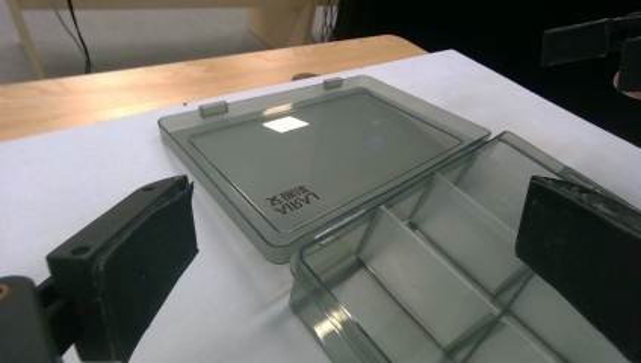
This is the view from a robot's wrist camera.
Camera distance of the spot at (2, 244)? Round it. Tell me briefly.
The spot at (2, 244) is at a depth of 15 cm.
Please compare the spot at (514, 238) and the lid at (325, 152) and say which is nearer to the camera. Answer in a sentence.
Looking at the spot at (514, 238) and the lid at (325, 152), the camera sits closer to the spot at (514, 238).
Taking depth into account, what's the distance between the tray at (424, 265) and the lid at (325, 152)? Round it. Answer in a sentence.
The segment joining the tray at (424, 265) and the lid at (325, 152) has a length of 12 cm.
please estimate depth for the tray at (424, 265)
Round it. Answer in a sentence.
The z-distance from the camera to the tray at (424, 265) is 14 cm.
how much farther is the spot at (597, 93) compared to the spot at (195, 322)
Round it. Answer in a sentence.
Along the depth axis, the spot at (597, 93) lies beyond the spot at (195, 322) by 60 cm.
